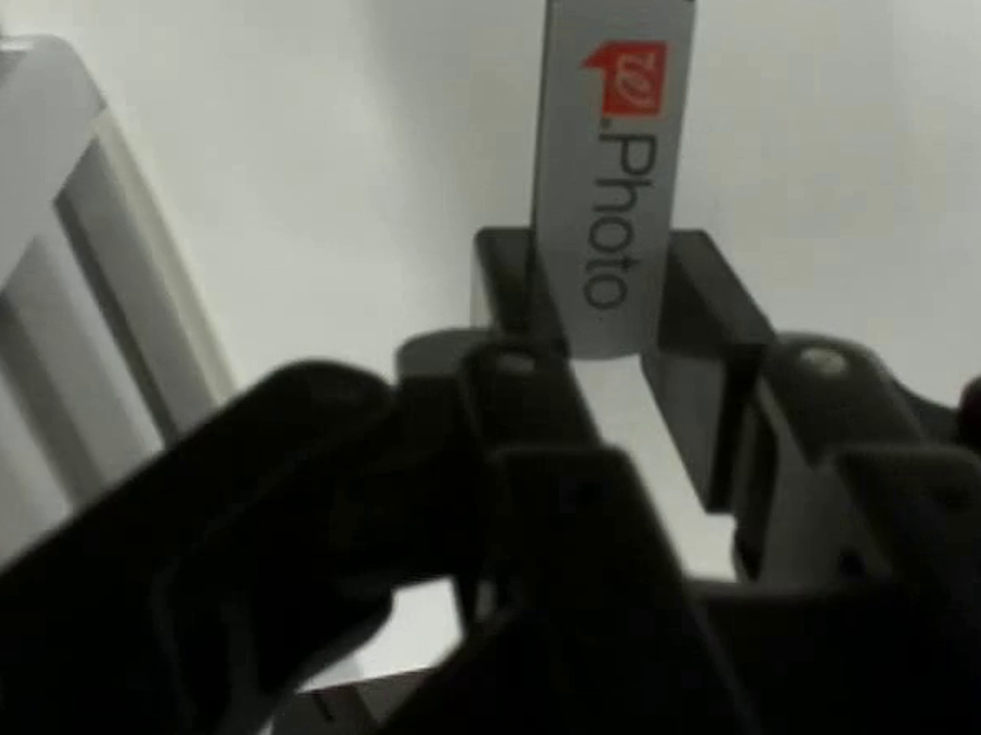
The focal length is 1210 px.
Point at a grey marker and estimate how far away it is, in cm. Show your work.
Pixel: (617, 134)
Edge pixels: (536, 141), (678, 153)
Apparent span = √((678 - 536)² + (153 - 141)²) = 143 px
Real span ≈ 1.8 cm
Distance from the camera = focal length × real span / apparent span = 1210 × 1.8 / 143 = 15.2 cm
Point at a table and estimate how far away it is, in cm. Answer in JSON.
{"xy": [331, 70], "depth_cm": 32.5}
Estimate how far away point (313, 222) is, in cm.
34.6
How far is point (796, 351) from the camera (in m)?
0.129
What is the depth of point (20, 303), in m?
0.258
